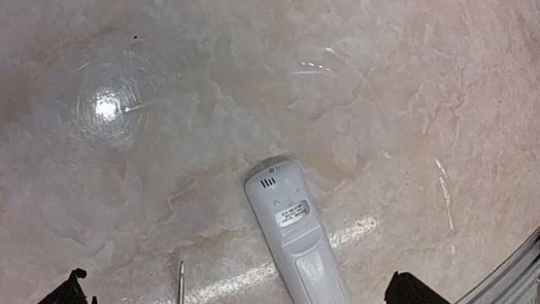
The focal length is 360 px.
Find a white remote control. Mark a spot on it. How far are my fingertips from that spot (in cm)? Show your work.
Where the fingertips would meet: pixel (237, 301), depth ≈ 9.4 cm
White remote control: pixel (276, 188), depth ≈ 26.0 cm
Forward = object depth − fingertip depth = 26.0 − 9.4 = 16.6 cm
Right of the fingertips ≈ 3.0 cm
Down from the fingertips ≈ -0.2 cm
Distance = √(forward² + right² + down²) = √(16.6² + 3.0² + (-0.2)²) = 16.9 cm
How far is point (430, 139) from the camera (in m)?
0.324
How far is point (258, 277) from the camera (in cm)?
27.0
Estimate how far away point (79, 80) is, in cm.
25.0
